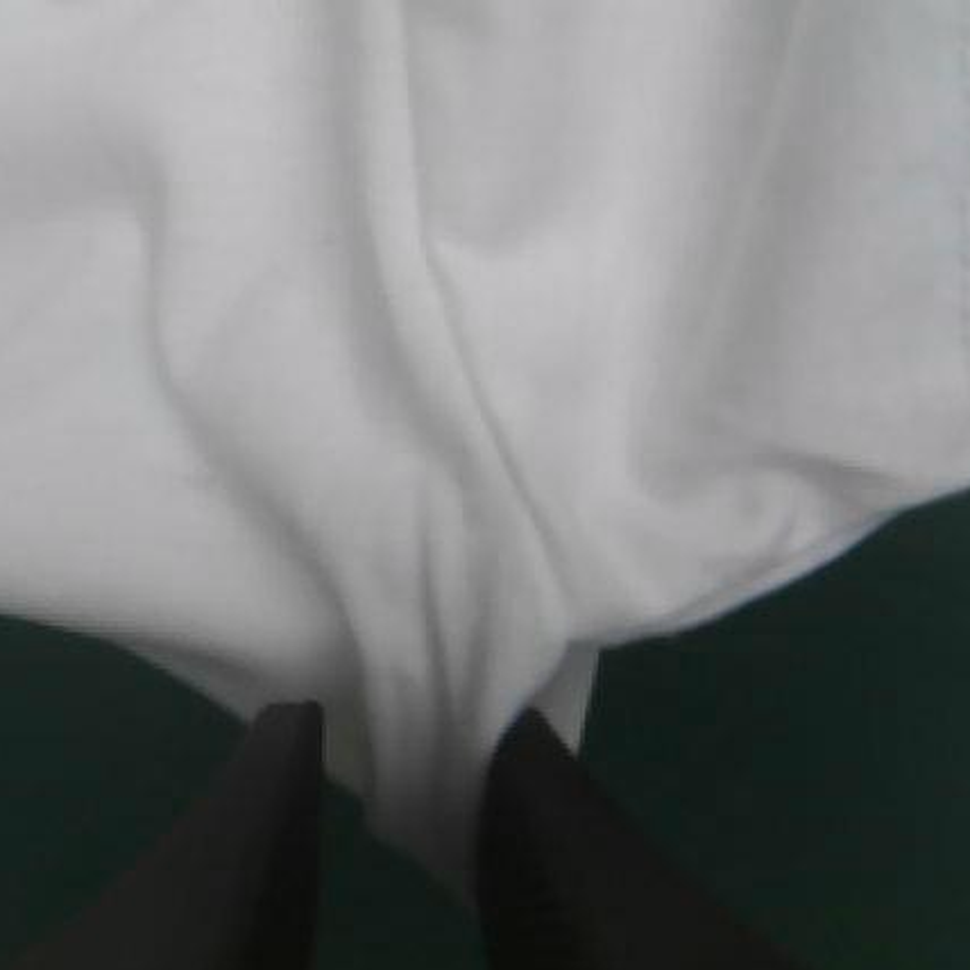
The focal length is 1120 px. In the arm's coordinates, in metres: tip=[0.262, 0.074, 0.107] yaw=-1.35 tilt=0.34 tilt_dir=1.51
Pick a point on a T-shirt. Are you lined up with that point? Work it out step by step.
T-shirt: at (411, 567)
Spot straight below the gripper: (402, 781)
Error right in the image ≈ -0.001 m
Error up in the image ≈ 0.023 m
Image right, in the arm's axes = (cos(yaw), sin(yaw)) = (cos(-1.35), sin(-1.35)) = (0.219, -0.976)
Image up, in the arm's axes = (-sin(yaw), cos(yaw)) = (0.976, 0.219)
Move = error right × image right + error up × image up = -0.001 × (0.219, -0.976) + 0.023 × (0.976, 0.219) = (0.022, 0.006) m
Target = tip + move = (0.262, 0.074) + (0.022, 0.006) = (0.284, 0.080) m
Length of the move = √(0.022² + 0.006²) = 0.023 m
Lined up (within 0.02 m)? 0.023 ≥ 0.02, so no
